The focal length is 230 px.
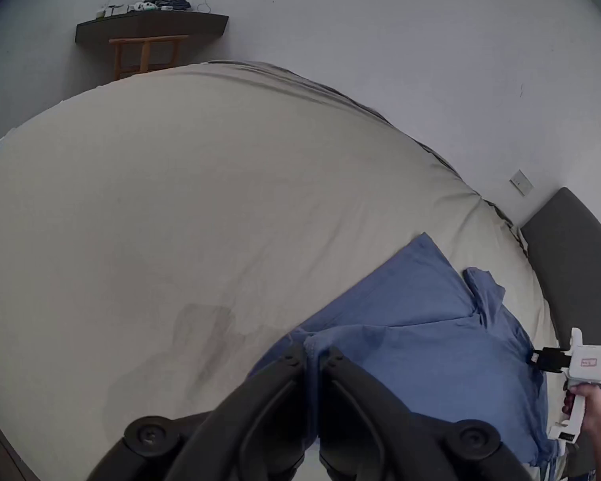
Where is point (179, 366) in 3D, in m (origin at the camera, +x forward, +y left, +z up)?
(0.157, 0.105, -0.106)

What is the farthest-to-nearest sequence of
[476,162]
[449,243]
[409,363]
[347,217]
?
1. [476,162]
2. [449,243]
3. [347,217]
4. [409,363]

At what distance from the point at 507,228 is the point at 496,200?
195mm

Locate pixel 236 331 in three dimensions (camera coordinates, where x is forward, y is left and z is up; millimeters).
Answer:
(195, 61, -84)

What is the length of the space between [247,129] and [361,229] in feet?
1.019

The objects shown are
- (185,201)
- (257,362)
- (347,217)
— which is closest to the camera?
(257,362)

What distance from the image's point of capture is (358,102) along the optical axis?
1.031 metres

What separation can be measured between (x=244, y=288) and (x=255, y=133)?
0.345 meters

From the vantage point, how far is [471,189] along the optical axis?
97.7cm

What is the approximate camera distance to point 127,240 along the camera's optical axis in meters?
0.204

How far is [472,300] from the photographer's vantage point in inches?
13.66

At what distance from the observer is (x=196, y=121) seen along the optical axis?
39.2 centimetres

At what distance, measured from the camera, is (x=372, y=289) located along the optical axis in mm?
283

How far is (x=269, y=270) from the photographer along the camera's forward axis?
0.249 meters

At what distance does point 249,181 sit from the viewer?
1.089 ft

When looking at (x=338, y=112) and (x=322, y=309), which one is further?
(x=338, y=112)

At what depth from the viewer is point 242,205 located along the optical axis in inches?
11.62

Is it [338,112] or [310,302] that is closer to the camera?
[310,302]

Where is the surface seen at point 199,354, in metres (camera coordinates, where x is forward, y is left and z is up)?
(0.170, 0.090, -0.099)

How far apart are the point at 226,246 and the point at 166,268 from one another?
72mm

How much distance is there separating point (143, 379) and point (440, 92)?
1385 millimetres

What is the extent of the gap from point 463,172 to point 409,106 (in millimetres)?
485

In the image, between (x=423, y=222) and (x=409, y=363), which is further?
(x=423, y=222)
